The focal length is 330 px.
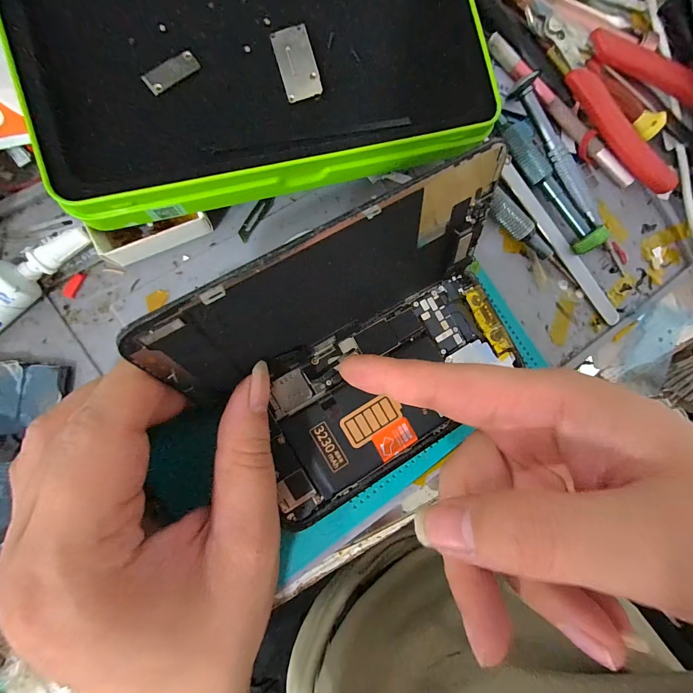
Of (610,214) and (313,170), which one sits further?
(610,214)

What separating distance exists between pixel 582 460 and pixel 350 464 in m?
0.094

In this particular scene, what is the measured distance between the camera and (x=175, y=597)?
99 mm

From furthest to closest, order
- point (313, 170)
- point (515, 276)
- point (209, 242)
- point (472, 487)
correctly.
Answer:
point (515, 276)
point (209, 242)
point (313, 170)
point (472, 487)

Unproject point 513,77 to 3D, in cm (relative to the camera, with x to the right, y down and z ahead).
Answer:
(9.5, -15.3, 18.8)

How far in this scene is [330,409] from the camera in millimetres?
160

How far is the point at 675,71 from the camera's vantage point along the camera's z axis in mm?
186

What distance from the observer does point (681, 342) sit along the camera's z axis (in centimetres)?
21.5

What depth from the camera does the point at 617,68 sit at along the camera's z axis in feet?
0.615

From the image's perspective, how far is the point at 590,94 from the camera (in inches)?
7.24

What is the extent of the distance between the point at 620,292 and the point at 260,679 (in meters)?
0.493

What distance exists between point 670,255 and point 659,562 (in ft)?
0.701

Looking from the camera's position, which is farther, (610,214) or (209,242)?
(610,214)

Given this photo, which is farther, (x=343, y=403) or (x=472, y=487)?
(x=343, y=403)

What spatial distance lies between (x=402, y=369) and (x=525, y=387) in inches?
1.73

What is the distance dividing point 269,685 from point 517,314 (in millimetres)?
455

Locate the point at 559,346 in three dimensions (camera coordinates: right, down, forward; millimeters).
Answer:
(125, 0, 193)

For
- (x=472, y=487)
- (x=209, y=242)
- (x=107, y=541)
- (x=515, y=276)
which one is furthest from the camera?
(x=515, y=276)

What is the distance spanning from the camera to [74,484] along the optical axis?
0.090 metres

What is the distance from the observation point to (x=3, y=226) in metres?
0.149

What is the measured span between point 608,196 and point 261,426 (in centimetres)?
24.2

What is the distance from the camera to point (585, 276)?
19.6 cm

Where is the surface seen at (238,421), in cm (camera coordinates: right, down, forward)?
(-4.1, 2.9, 12.5)
